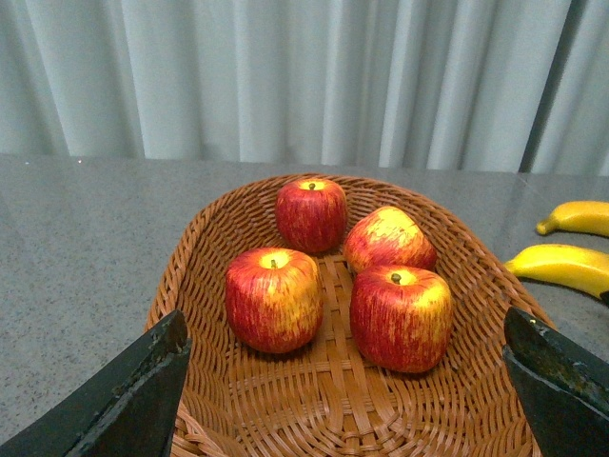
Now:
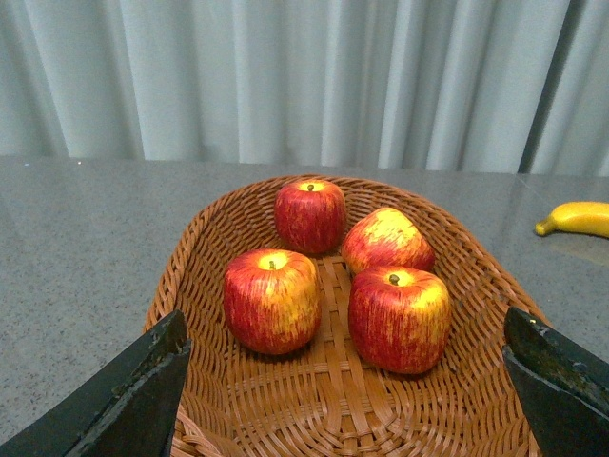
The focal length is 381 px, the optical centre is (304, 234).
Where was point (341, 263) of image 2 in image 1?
[342, 262]
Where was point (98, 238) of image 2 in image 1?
[99, 237]
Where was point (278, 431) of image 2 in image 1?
[280, 430]
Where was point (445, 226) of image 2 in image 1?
[447, 225]
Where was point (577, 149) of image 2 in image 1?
[578, 149]
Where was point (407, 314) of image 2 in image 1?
[410, 313]
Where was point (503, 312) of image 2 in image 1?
[505, 311]
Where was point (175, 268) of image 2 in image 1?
[176, 267]
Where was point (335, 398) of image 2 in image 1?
[337, 397]
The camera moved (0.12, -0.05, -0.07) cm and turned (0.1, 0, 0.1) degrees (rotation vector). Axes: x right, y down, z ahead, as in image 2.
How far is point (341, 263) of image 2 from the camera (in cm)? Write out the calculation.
In image 1: (342, 262)
Lens distortion: small
Corrected for the turn = (342, 262) rotated by (-0.1, 0, -0.1) degrees = (342, 263)
Shift in x = 342 - 341 = 1 px, too small to triangulate
Estimated depth ~ 37.1 cm
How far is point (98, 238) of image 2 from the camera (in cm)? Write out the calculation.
In image 1: (99, 237)
Lens distortion: small
Corrected for the turn = (99, 237) rotated by (-0.1, 0, -0.1) degrees = (99, 238)
Shift in x = 99 - 98 = 1 px, too small to triangulate
Estimated depth ~ 42.9 cm
